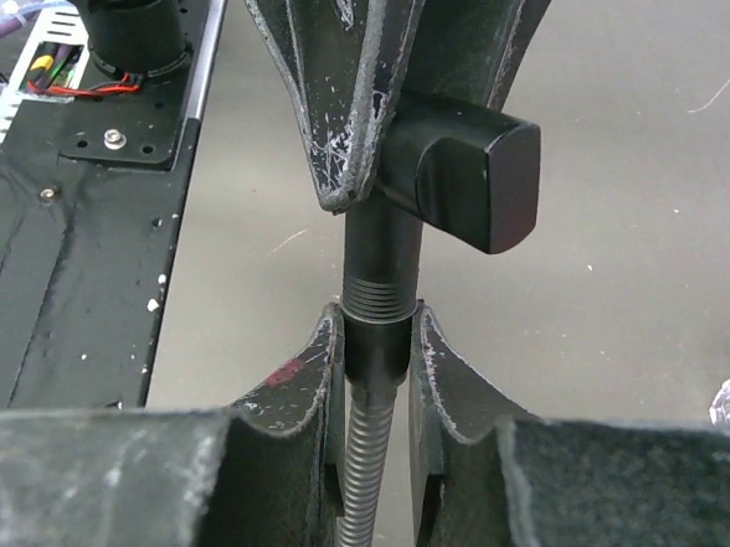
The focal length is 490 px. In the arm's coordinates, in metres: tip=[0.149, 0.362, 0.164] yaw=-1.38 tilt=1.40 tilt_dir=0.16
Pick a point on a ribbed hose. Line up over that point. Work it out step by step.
Ribbed hose: at (370, 416)
Going straight down, the gripper lands at: (384, 319)
Gap right in the image ≈ -0.003 m
Gap up in the image ≈ -0.029 m
Image right, in the arm's axes = (cos(yaw), sin(yaw)) = (cos(-1.38), sin(-1.38)) = (0.190, -0.982)
Image up, in the arm's axes = (-sin(yaw), cos(yaw)) = (0.982, 0.190)
Move = gap right × image right + gap up × image up = -0.003 × (0.190, -0.982) + (-0.029) × (0.982, 0.190) = (-0.029, -0.003) m
Target = tip + move = (0.149, 0.362) + (-0.029, -0.003) = (0.120, 0.359) m
Distance to move = √((-0.029)² + (-0.003)²) = 0.029 m
Lined up before the move (within 0.02 m)? 0.029 ≥ 0.02, so no
